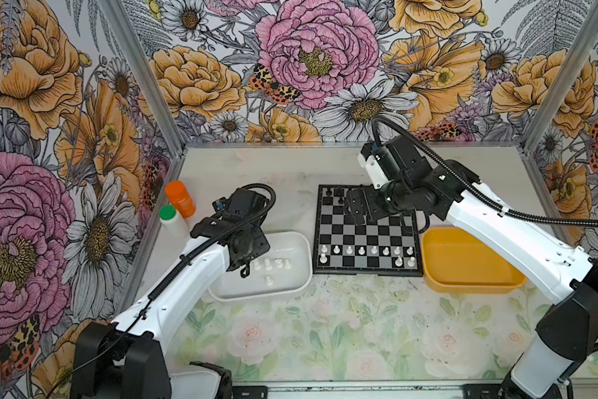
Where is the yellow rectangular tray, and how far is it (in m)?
(444, 257), 0.991 m
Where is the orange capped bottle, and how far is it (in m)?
(177, 191), 0.978 m
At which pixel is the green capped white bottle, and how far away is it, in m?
(174, 225), 0.953 m
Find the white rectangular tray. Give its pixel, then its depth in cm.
(286, 269), 94.1 cm
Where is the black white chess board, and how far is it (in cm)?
(388, 246), 96.4 cm
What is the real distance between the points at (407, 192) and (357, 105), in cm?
63.8
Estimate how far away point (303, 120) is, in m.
1.217
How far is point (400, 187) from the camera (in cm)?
62.8
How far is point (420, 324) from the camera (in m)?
0.862
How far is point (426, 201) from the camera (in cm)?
54.8
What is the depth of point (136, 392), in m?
0.404
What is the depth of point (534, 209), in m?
1.094
